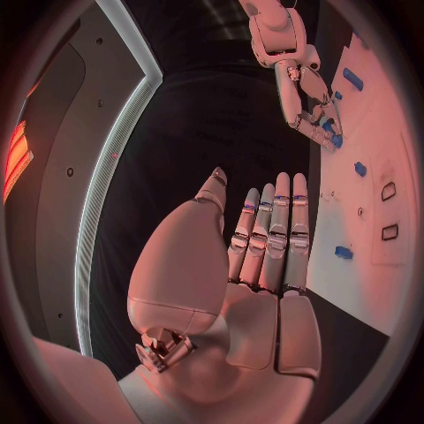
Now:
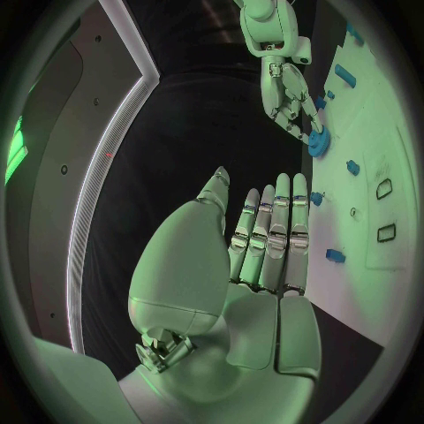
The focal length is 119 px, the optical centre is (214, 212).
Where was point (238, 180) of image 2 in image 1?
[245, 178]
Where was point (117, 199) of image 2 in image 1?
[122, 199]
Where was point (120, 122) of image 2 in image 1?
[124, 122]
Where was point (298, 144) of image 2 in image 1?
[305, 142]
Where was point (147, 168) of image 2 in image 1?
[153, 167]
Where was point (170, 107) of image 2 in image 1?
[174, 106]
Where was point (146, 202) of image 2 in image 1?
[152, 202]
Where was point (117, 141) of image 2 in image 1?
[122, 141]
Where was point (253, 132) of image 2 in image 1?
[259, 130]
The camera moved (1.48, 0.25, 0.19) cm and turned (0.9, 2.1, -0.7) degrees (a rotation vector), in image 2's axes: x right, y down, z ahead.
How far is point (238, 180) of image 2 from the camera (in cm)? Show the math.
In image 1: (245, 178)
Lens distortion: too large to triangulate
Estimated depth ≈ 57.9 cm
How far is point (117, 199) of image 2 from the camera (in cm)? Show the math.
In image 1: (122, 199)
Lens distortion: too large to triangulate
Estimated depth ≈ 72.2 cm
